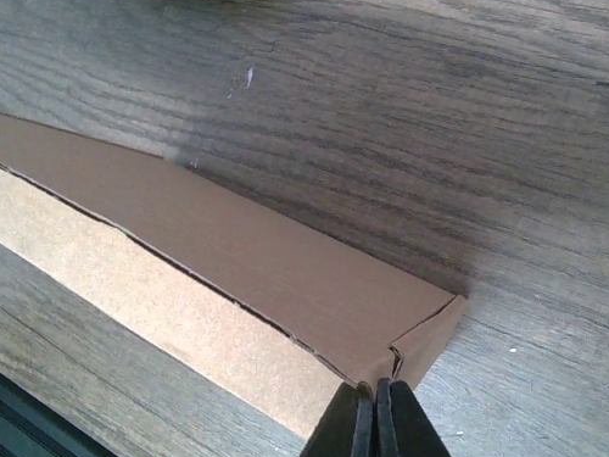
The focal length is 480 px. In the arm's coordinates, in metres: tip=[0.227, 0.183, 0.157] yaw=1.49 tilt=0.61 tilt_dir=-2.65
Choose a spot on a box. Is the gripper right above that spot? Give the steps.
Box: at (266, 304)
Spot straight below the gripper: (477, 326)
Gap right in the picture ≈ -0.033 m
Gap up in the picture ≈ 0.018 m
Picture right, in the arm's axes = (cos(yaw), sin(yaw)) = (cos(1.49), sin(1.49)) = (0.081, 0.997)
Picture up, in the arm's axes = (-sin(yaw), cos(yaw)) = (-0.997, 0.081)
Move = gap right × picture right + gap up × picture up = -0.033 × (0.081, 0.997) + 0.018 × (-0.997, 0.081) = (-0.021, -0.031) m
Goal = tip + move = (0.227, 0.183) + (-0.021, -0.031) = (0.206, 0.152) m
Distance to move = √((-0.021)² + (-0.031)²) = 0.037 m
Lined up (within 0.02 m)? 0.037 ≥ 0.02, so no
